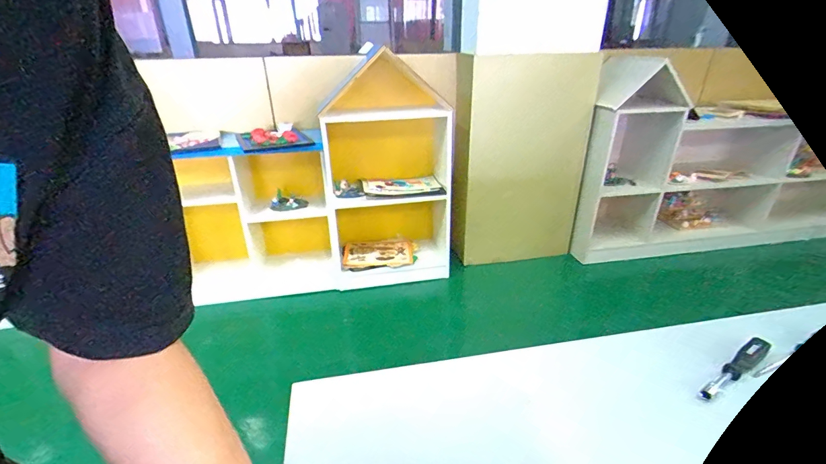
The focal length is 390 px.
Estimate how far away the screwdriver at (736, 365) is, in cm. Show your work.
Edge pixels: (705, 400), (765, 340)
Real span across the view ≈ 11.6 cm
Span in the image = √((765 − 705)² + (400 − 340)²) = 85 px
Distance from the camera = focal length × real span ÷ span in the image = 390 × 11.6 ÷ 85 = 53.2 cm
